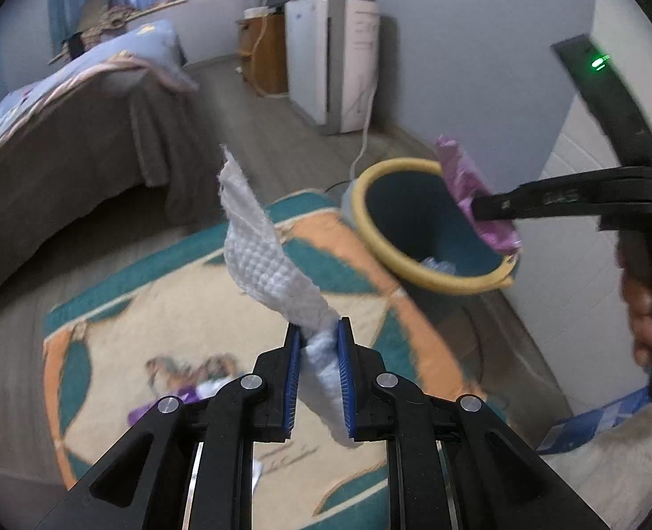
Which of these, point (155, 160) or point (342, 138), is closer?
point (155, 160)

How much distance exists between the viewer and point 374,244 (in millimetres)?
315

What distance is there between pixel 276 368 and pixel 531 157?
761mm

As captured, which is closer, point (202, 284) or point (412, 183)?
point (202, 284)

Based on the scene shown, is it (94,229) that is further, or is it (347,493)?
(94,229)

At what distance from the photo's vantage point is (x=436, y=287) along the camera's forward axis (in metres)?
0.289

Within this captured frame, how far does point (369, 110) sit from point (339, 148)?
0.782 feet

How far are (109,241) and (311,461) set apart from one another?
0.854 metres

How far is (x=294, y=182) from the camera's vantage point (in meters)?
0.816

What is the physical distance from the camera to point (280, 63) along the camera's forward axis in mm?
1209

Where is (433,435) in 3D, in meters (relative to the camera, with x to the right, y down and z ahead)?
(0.025, 0.039, 0.051)

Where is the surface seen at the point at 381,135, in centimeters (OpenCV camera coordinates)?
(23.1, -53.2, 102.6)

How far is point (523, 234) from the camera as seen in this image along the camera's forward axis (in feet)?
1.543

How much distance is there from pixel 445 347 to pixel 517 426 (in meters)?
0.386

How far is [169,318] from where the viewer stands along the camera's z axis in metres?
0.291

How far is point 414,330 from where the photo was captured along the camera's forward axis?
11.04 inches

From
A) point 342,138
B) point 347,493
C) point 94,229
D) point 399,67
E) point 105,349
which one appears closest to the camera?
point 347,493

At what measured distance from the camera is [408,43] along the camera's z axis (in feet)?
2.283

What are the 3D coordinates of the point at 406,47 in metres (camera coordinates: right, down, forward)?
(0.291, -0.765, 0.712)

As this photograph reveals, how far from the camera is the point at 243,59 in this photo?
131.3cm

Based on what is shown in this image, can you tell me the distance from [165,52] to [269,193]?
0.594 metres

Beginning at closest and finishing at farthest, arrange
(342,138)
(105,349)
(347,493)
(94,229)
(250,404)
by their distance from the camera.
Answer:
(250,404) < (347,493) < (105,349) < (94,229) < (342,138)

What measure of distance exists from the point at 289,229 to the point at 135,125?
491mm
